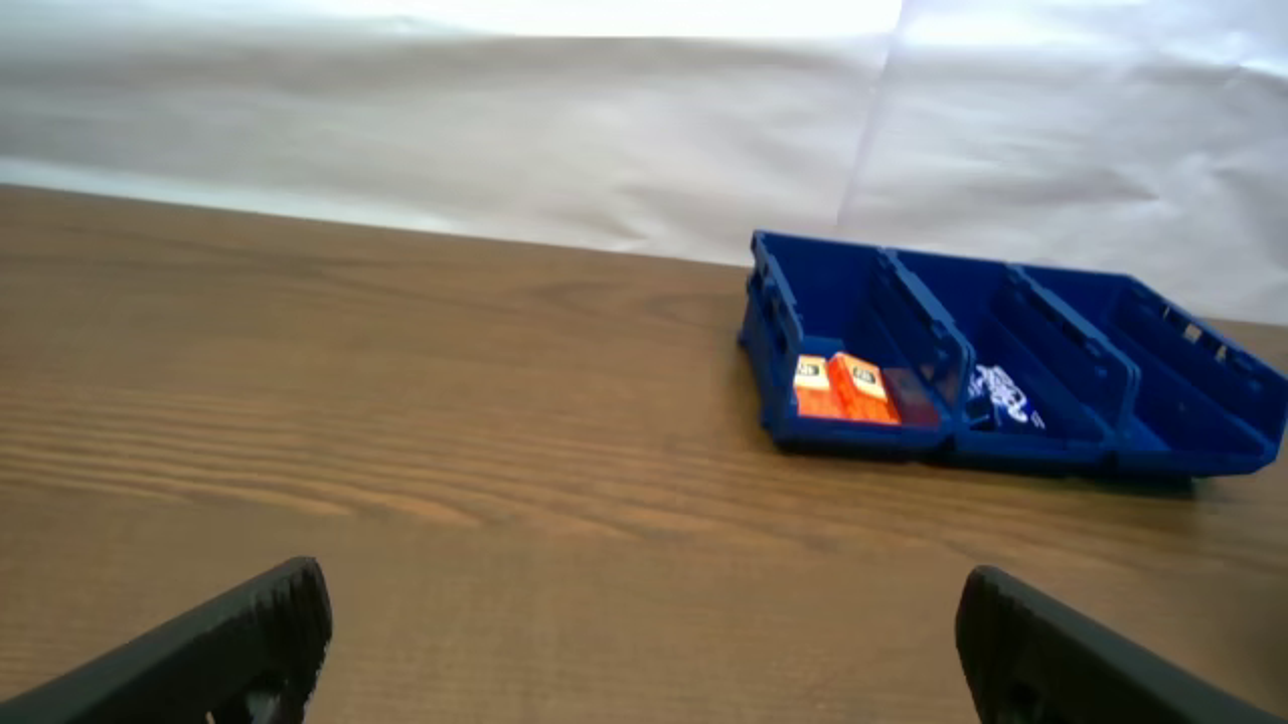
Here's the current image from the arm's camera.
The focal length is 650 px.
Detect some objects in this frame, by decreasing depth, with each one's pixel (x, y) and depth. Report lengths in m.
1. blue plastic bin: [818, 296], 0.497 m
2. orange box: [858, 385], 0.411 m
3. blue plastic bin: [1204, 405], 0.410 m
4. blue and white packet: [995, 401], 0.406 m
5. orange box: [812, 385], 0.403 m
6. blue plastic bin: [1079, 385], 0.398 m

